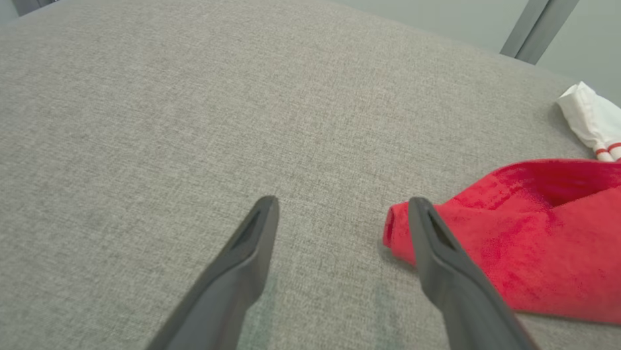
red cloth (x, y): column 605, row 254
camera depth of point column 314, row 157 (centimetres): 17.6
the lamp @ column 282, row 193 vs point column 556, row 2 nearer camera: No lamp visible
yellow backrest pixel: Not in view
